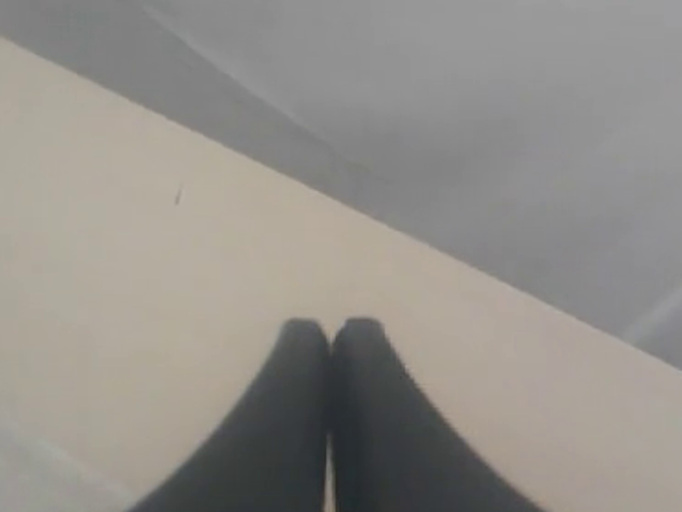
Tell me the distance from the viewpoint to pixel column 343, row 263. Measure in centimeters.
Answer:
67.0 centimeters
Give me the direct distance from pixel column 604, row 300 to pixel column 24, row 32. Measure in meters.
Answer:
0.789 meters
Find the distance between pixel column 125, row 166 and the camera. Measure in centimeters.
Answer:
57.9 centimeters
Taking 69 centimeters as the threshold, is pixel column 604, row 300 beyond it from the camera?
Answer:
yes
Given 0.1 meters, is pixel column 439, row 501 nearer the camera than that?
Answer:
yes
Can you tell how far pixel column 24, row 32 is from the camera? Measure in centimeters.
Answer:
80.5 centimeters
